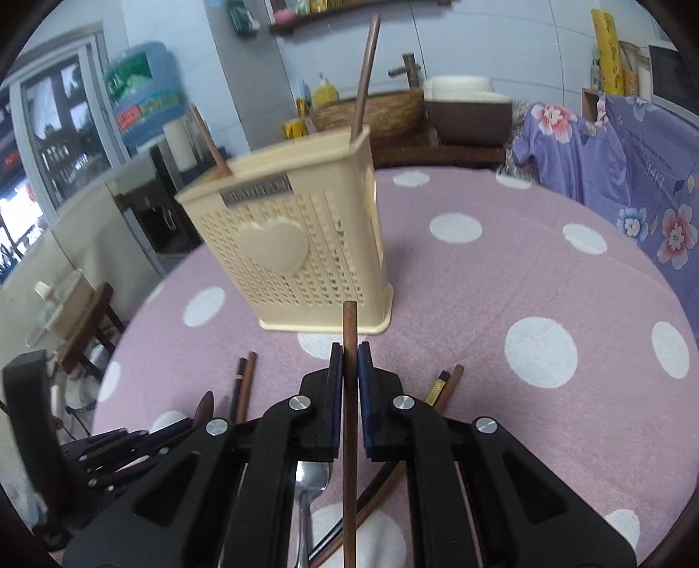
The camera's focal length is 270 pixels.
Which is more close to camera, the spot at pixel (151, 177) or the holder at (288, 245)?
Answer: holder at (288, 245)
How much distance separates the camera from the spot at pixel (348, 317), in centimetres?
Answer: 13.9
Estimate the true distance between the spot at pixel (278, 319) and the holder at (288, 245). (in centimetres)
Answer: 9.9
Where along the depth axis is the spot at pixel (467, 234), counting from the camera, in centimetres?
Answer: 30.5
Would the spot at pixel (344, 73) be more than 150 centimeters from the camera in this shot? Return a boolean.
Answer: false
